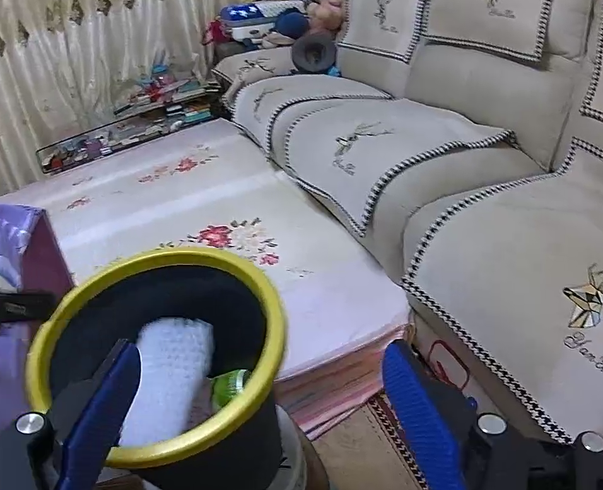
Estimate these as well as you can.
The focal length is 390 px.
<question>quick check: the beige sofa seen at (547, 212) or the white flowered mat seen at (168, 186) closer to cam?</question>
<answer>beige sofa</answer>
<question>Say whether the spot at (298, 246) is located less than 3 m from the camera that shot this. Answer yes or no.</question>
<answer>Yes</answer>
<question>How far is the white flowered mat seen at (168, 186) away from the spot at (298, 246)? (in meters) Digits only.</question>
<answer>0.81</answer>
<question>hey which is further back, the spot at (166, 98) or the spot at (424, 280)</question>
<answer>spot at (166, 98)</answer>
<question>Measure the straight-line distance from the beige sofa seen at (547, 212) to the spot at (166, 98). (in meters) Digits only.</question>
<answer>2.35</answer>
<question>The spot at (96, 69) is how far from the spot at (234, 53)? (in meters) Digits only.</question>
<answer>1.10</answer>
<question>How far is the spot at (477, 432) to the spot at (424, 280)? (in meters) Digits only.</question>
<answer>0.72</answer>
